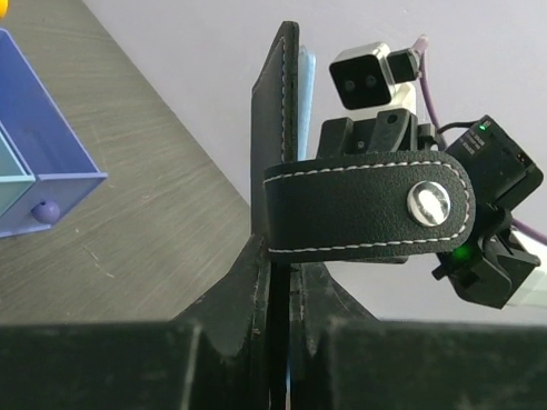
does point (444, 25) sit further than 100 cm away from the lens no
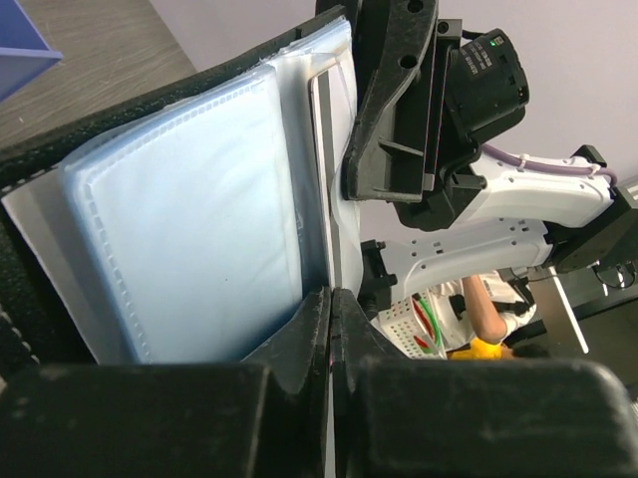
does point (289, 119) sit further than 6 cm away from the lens yes
